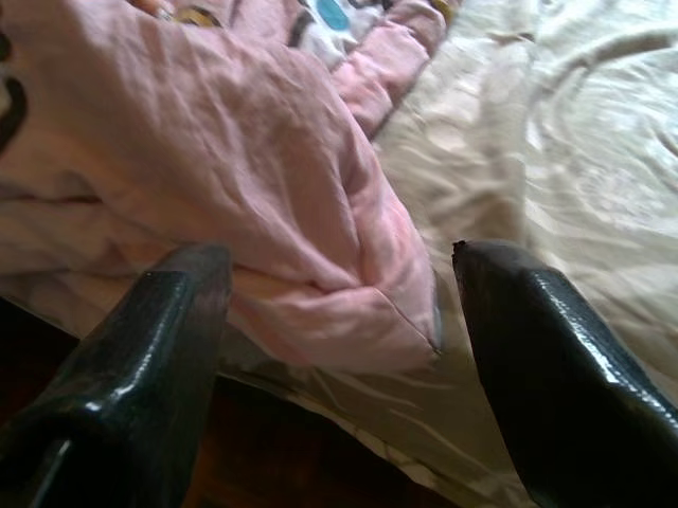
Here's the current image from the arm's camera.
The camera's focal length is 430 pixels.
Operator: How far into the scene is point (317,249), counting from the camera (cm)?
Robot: 20.1 centimetres
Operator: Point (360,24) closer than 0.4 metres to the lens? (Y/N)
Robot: Y
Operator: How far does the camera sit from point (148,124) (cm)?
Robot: 18.0 centimetres
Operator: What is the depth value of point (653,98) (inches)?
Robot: 13.9 inches
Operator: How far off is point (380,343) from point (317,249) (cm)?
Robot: 5.9 centimetres
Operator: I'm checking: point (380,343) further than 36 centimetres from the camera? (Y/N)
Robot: N
